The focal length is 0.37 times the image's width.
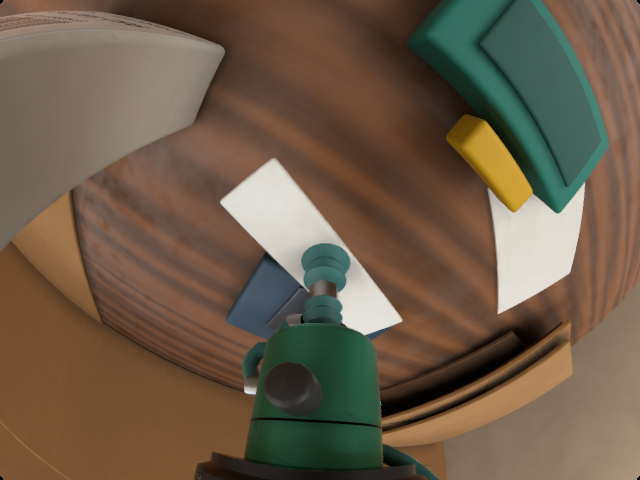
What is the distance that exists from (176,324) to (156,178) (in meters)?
0.217

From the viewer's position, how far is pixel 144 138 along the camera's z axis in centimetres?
8.1

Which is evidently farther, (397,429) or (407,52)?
(397,429)

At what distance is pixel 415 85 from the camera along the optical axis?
10.8 cm

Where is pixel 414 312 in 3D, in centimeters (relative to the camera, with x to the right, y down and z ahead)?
(9.6, 7.4, 22.3)

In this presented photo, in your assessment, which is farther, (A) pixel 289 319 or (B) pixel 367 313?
(B) pixel 367 313

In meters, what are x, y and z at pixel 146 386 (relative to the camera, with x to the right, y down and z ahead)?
(-0.324, 0.274, 0.305)

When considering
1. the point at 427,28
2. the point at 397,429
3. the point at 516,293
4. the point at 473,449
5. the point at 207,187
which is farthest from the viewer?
the point at 473,449

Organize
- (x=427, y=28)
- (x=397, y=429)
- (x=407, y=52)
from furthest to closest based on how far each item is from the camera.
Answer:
(x=397, y=429) > (x=407, y=52) > (x=427, y=28)

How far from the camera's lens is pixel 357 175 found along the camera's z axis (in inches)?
5.68

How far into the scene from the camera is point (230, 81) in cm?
11.1

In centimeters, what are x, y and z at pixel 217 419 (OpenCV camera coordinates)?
(-19.8, 34.7, 34.2)

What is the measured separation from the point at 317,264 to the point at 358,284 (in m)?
0.032

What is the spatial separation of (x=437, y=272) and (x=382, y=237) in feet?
0.217

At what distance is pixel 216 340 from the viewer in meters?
0.285

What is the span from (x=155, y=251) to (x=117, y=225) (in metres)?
0.052

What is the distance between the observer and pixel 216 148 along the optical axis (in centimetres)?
13.7

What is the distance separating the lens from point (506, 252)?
0.552 ft

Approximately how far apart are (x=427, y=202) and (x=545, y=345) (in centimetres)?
26.7

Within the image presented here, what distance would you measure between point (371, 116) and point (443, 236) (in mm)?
104

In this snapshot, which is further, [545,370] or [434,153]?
[545,370]

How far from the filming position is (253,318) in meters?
0.216

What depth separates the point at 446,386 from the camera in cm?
33.8
